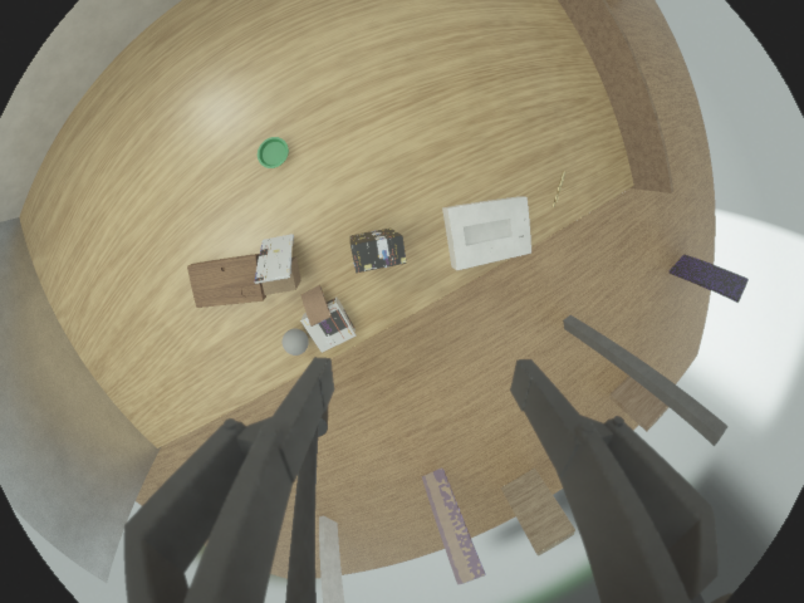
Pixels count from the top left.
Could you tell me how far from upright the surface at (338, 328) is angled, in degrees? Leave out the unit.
90
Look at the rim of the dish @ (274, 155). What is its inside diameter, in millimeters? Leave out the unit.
54
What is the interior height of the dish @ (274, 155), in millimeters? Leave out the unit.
11
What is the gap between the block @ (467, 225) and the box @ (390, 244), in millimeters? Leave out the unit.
112
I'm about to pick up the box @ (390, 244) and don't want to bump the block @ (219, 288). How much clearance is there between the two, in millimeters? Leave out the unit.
187
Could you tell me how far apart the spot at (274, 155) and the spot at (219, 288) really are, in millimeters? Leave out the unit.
285
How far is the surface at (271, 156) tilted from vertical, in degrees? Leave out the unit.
88
